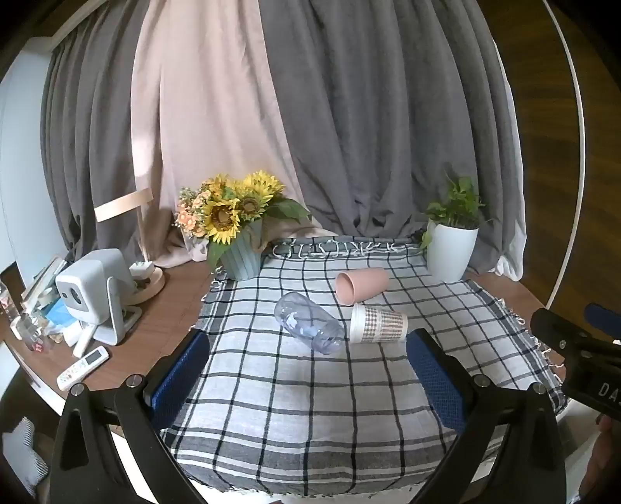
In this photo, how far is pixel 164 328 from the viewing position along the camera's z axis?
453 millimetres

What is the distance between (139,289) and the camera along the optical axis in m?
0.535

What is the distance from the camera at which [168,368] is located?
0.228 feet

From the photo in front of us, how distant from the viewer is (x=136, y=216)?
609mm

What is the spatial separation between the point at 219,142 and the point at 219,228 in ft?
0.942

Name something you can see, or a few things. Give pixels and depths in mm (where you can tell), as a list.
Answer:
- sunflower vase (240, 259): 587 mm
- pink cup (361, 284): 479 mm
- clear plastic cup (310, 328)
- checked cloth (310, 387): 326 mm
- projector (93, 290)
- brown check band (378, 323)

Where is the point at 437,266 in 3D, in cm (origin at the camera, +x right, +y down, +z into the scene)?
(34.0, 0.7, 55.7)

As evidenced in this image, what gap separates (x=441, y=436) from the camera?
0.715ft

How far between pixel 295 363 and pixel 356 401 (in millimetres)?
120

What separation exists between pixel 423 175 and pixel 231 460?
79.6 cm

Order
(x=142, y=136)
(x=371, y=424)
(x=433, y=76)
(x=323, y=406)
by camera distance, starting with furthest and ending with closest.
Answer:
(x=142, y=136) > (x=433, y=76) > (x=323, y=406) > (x=371, y=424)

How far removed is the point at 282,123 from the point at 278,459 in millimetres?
769

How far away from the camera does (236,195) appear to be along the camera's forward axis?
48.4 centimetres

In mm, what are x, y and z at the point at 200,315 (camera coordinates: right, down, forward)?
(-241, 117, 490)

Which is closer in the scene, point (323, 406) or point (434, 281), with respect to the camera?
point (323, 406)

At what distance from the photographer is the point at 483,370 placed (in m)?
0.298

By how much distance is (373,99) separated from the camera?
52.3cm

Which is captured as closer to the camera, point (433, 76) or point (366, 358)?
point (366, 358)
